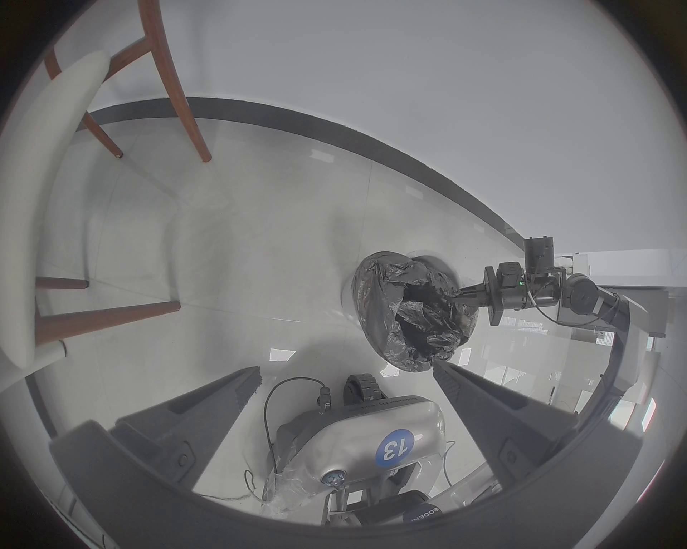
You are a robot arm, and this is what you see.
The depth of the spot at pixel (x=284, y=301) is 46.1cm.
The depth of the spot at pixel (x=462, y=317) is 32.9cm.
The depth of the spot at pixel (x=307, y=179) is 47.9cm.
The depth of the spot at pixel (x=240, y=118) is 38.5cm.
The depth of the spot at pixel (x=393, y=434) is 30.0cm.
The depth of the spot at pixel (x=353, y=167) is 52.4cm.
